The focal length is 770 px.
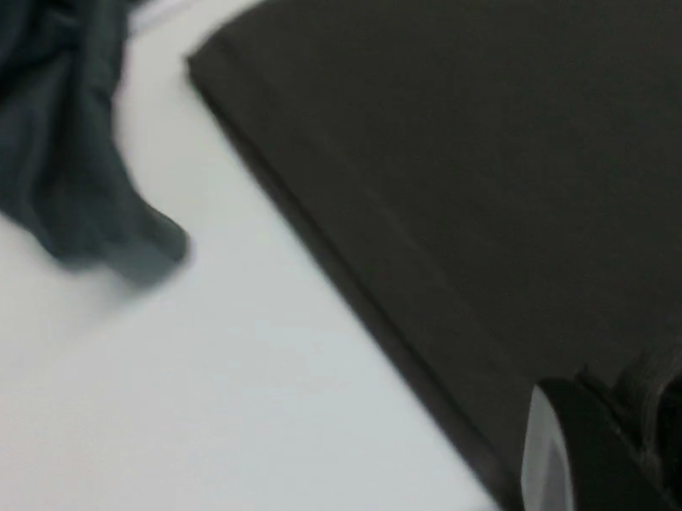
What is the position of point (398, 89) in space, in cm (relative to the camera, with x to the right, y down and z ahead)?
(2.0, -5.7, 26.6)

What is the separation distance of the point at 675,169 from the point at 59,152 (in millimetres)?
202

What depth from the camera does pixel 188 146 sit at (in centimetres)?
27.7

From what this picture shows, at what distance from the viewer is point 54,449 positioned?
0.858ft

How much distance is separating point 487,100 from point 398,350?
3.46 inches

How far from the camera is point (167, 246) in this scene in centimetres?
26.3

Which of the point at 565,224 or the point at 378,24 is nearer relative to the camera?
the point at 565,224

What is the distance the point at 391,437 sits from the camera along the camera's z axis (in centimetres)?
24.5

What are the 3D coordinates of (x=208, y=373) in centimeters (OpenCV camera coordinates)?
(-4.5, 4.0, 25.9)

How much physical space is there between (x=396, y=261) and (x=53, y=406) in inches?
5.07

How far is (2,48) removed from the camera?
258mm

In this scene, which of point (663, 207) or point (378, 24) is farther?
point (378, 24)

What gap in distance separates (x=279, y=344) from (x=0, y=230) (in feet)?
0.378

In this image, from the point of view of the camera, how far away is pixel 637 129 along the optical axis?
0.805ft

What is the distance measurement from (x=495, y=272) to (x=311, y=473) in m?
0.087

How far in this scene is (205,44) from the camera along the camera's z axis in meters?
0.284

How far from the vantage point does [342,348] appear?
253mm

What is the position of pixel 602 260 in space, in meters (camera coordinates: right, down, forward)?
(0.080, 0.001, 0.239)

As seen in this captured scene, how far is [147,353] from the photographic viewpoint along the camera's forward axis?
0.865 feet

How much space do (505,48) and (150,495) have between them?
0.624 feet
